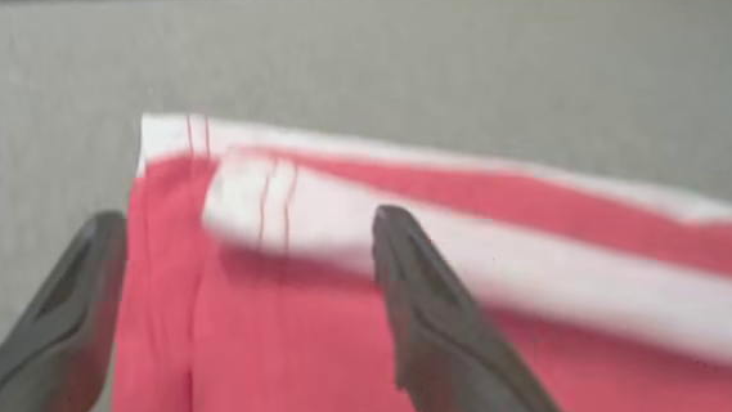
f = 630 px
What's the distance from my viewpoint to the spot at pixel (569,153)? 23.1 cm
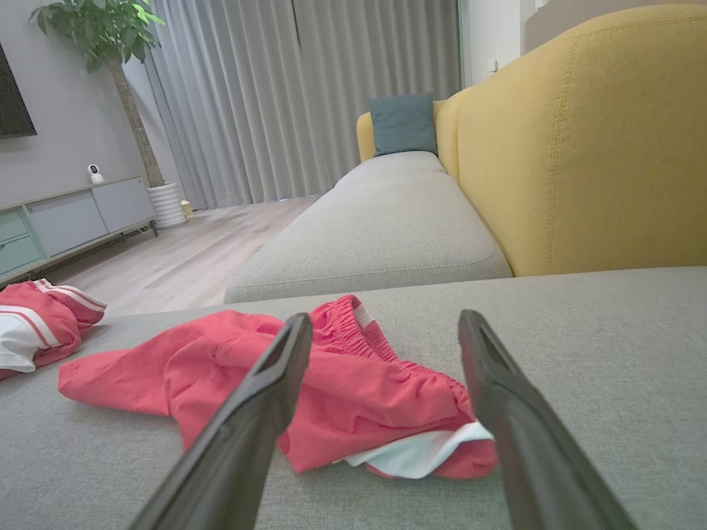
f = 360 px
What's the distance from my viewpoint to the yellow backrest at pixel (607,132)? 46.9 cm
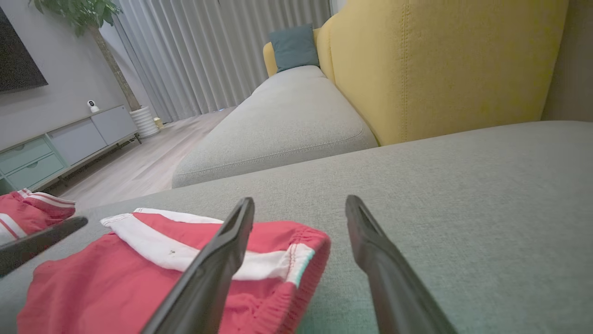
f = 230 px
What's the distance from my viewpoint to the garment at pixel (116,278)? 20.2 cm
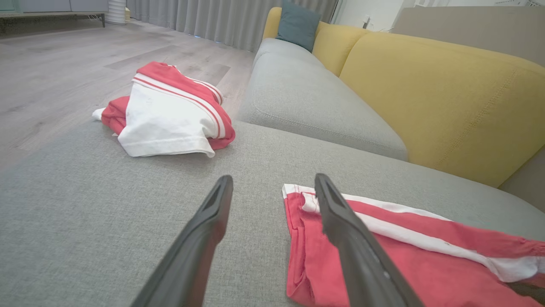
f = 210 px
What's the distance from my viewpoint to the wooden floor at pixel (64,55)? 133.0 cm
